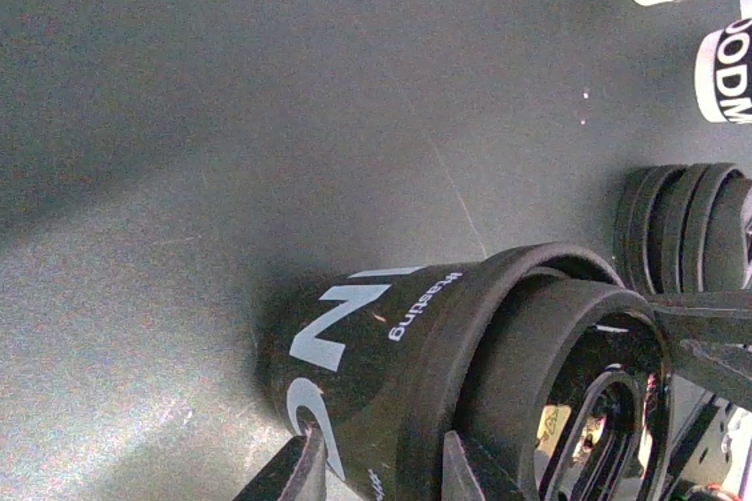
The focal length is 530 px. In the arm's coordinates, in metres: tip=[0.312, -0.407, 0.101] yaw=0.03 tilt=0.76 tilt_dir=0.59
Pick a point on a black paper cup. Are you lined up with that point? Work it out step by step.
Black paper cup: pixel (367, 345)
Where the gripper would land if it went straight down: (383, 463)
Offset right in the image ≈ 0.014 m (as if seen from straight overhead; perspective puts the point's pixel left of the landing spot)
Offset up in the image ≈ 0.017 m
Image right, in the arm's axes = (cos(yaw), sin(yaw)) = (cos(0.03), sin(0.03)) = (1.000, 0.030)
Image up, in the arm's axes = (-sin(yaw), cos(yaw)) = (-0.030, 1.000)
Move = offset right × image right + offset up × image up = 0.014 × (1.000, 0.030) + 0.017 × (-0.030, 1.000) = (0.013, 0.017) m
Goal = tip + move = (0.312, -0.407) + (0.013, 0.017) = (0.325, -0.390) m
Length of the move = √(0.013² + 0.017²) = 0.021 m
Lined up (within 0.02 m)? 0.021 ≥ 0.02, so no
